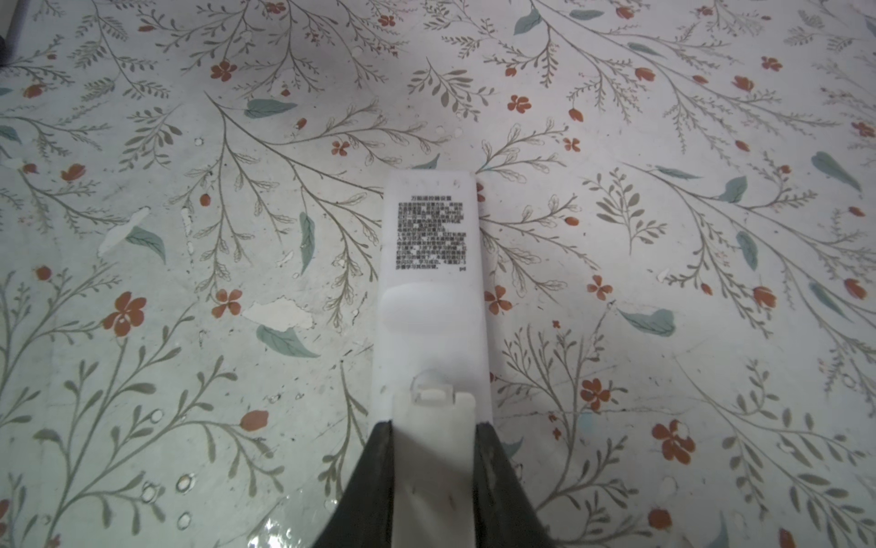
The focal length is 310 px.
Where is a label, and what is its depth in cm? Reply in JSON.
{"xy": [430, 232], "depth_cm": 14.8}
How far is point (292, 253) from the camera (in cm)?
16.1
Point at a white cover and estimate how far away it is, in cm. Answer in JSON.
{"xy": [434, 460], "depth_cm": 9.2}
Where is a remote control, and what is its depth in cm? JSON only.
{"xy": [434, 322], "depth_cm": 12.9}
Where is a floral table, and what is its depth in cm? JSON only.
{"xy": [664, 332], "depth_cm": 15.2}
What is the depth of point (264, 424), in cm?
12.9
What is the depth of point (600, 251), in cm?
16.9
